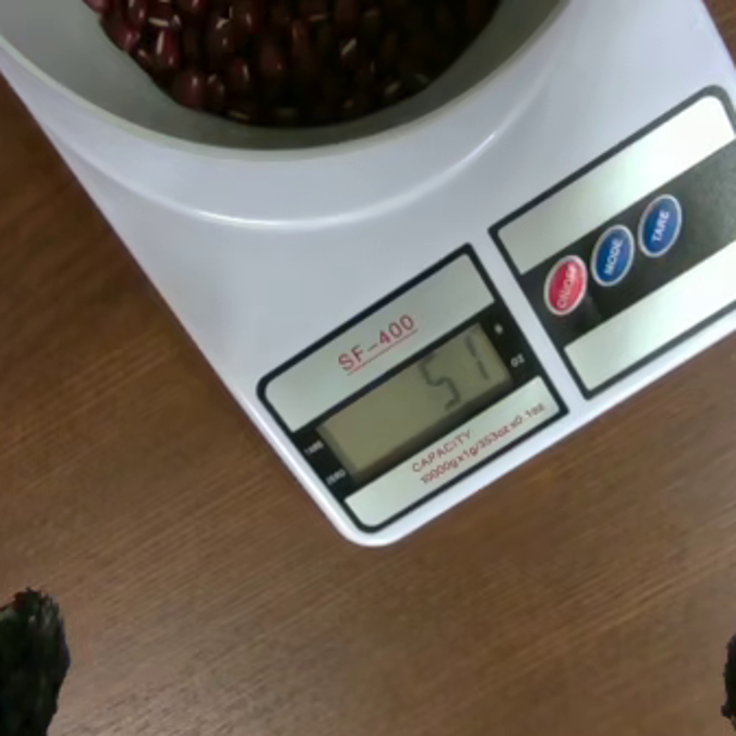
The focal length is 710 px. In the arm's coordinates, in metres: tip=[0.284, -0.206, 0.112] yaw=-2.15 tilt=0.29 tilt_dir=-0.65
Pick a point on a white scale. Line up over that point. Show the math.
White scale: at (627, 243)
Going straight down, the gripper lands at: (398, 452)
Gap right in the picture ≈ 0.059 m
Gap up in the picture ≈ 0.058 m
Picture right, in the arm's axes = (cos(yaw), sin(yaw)) = (cos(-2.15), sin(-2.15)) = (-0.547, -0.837)
Picture up, in the arm's axes = (-sin(yaw), cos(yaw)) = (0.837, -0.547)
Move = gap right × picture right + gap up × picture up = 0.059 × (-0.547, -0.837) + 0.058 × (0.837, -0.547) = (0.016, -0.081) m
Target = tip + move = (0.284, -0.206) + (0.016, -0.081) = (0.300, -0.287) m
Length of the move = √(0.016² + (-0.081)²) = 0.083 m
Lined up before the move (within 0.02 m)? 0.083 ≥ 0.02, so no
